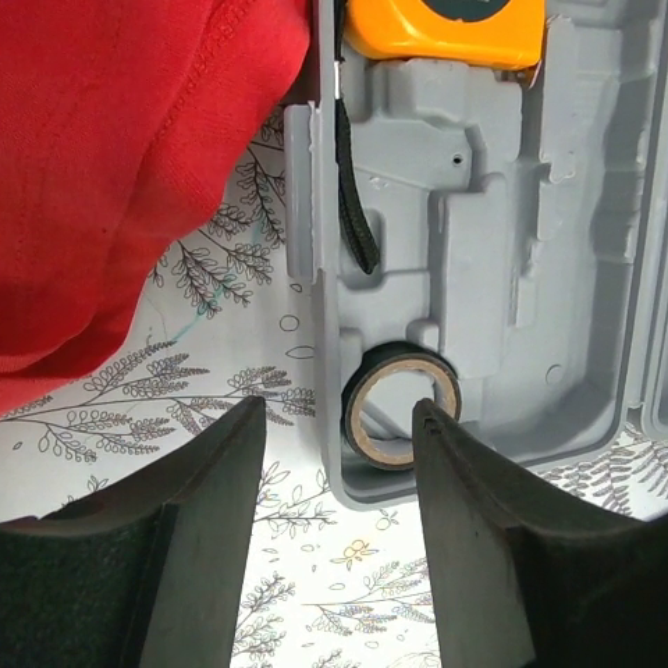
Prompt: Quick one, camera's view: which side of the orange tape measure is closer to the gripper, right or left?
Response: Left.

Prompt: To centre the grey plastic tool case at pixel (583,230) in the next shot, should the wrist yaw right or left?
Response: Right.

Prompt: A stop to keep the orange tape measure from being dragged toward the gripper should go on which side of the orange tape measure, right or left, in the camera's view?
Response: Left.

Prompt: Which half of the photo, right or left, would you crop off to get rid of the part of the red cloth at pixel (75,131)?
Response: Left.

